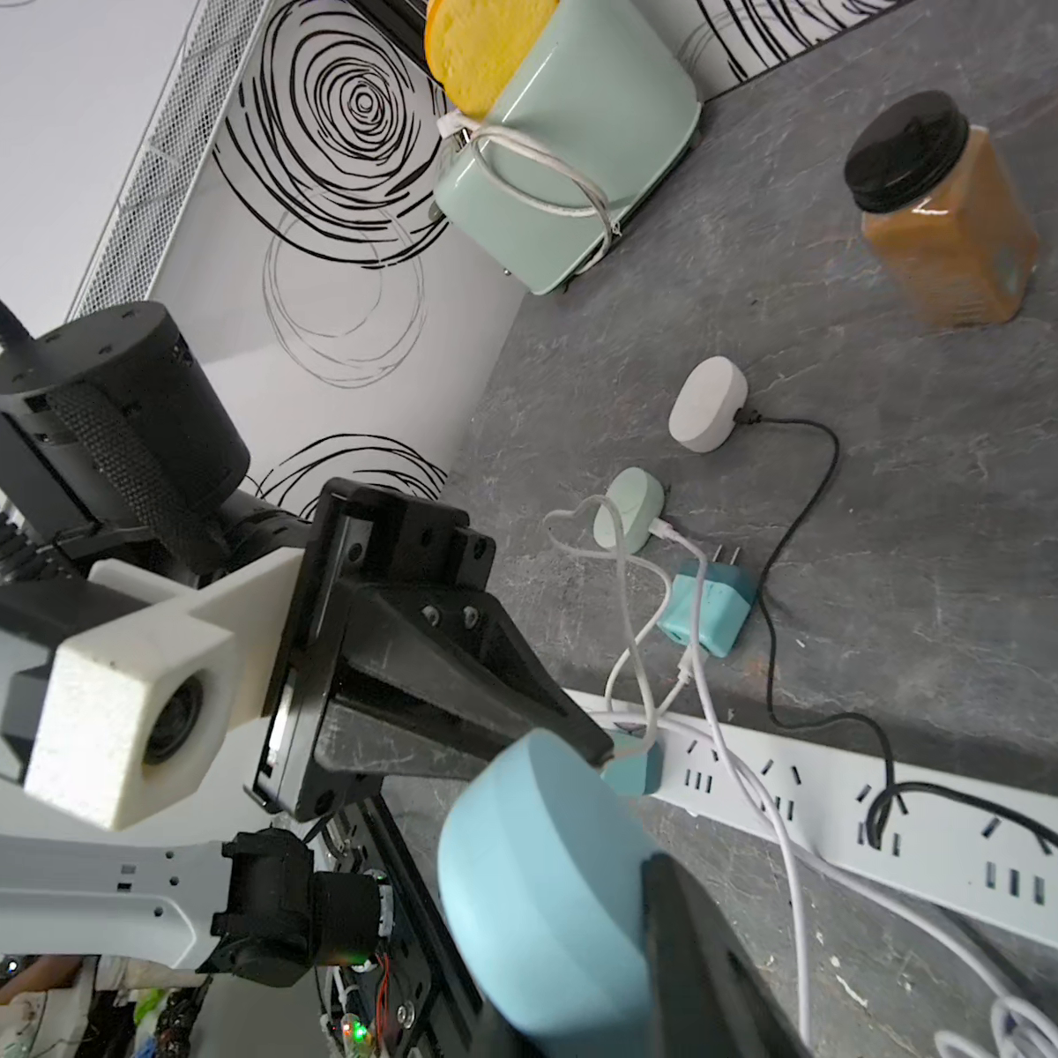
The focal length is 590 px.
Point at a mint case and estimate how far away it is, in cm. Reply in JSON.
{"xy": [632, 503], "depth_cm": 42.6}
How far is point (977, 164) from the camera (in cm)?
26.3
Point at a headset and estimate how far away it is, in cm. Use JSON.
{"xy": [544, 897], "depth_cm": 7.2}
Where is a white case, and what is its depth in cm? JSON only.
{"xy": [709, 417], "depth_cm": 42.7}
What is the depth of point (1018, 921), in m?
0.22
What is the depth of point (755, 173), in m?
0.53
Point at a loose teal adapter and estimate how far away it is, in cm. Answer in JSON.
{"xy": [725, 618], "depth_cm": 33.8}
